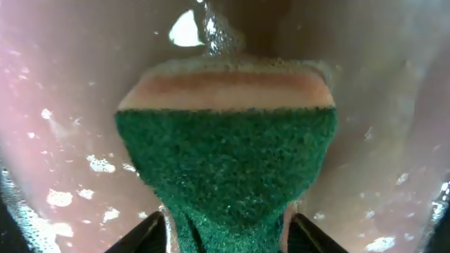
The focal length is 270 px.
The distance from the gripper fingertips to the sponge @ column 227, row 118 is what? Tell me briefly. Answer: The fingertips are 46 mm from the sponge.
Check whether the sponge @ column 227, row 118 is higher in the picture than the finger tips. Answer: Yes.
